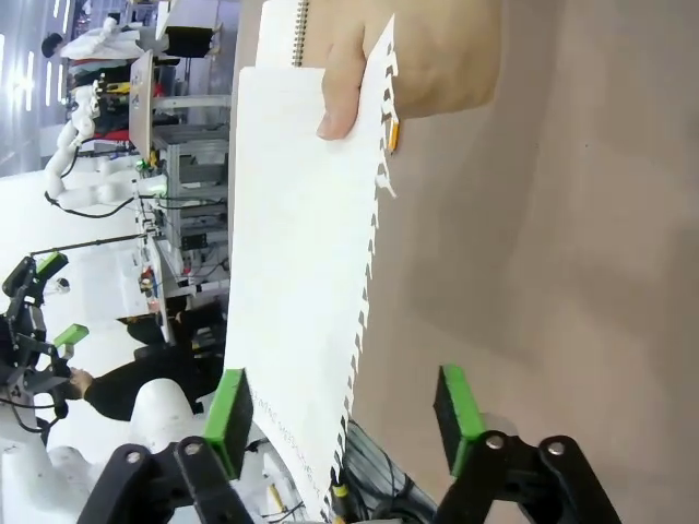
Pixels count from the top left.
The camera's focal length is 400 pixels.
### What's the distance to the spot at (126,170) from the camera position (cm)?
roughly 207.0cm

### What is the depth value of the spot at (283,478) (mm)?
roughly 1003mm

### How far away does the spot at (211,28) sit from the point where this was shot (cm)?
roughly 282.5cm

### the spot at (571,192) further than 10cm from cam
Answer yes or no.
yes

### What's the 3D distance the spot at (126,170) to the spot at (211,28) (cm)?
roughly 167.2cm

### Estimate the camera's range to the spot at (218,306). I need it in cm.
roughly 349.8cm

